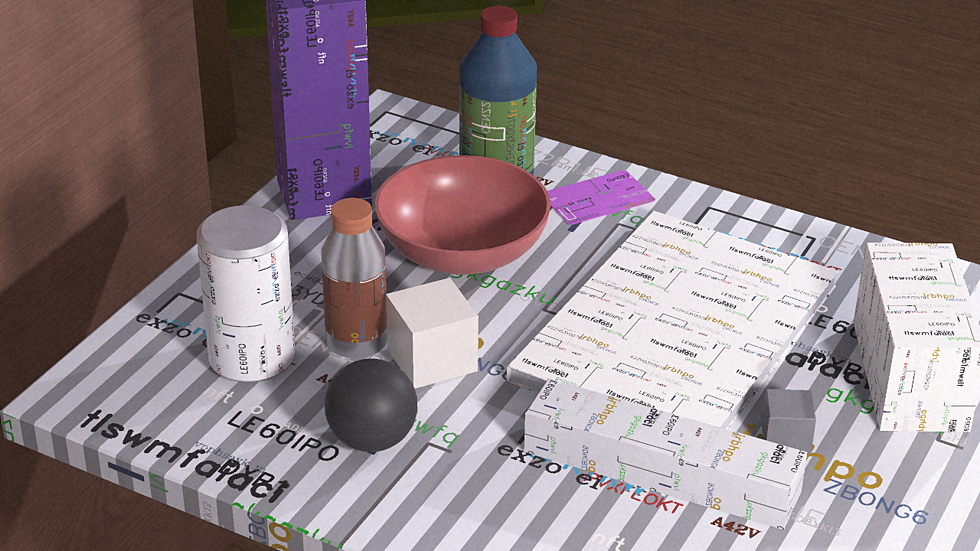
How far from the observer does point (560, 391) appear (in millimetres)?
1361

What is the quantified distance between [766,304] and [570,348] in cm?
16.6

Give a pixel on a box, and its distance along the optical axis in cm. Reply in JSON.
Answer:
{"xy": [665, 452], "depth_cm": 130.8}

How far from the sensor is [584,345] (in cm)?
144.1

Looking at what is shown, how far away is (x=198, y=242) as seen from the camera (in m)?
1.368

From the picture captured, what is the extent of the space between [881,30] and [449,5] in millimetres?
759

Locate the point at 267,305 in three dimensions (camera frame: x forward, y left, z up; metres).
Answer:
(1.385, 0.163, -0.022)

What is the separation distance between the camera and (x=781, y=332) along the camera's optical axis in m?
1.457

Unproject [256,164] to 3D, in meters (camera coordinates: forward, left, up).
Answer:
(2.935, 0.362, 0.173)

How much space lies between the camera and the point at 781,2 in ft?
11.108

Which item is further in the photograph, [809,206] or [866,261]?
[809,206]

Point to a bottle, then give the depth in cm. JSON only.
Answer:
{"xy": [498, 93], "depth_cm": 157.1}

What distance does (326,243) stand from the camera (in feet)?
4.628

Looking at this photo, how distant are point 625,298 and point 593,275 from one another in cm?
3.9

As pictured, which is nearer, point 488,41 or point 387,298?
point 387,298

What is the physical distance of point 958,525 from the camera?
4.291 ft

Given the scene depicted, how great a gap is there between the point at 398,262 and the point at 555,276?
0.130 metres

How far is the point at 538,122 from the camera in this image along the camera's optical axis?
9.992 ft

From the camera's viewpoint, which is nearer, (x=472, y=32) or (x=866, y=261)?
(x=866, y=261)
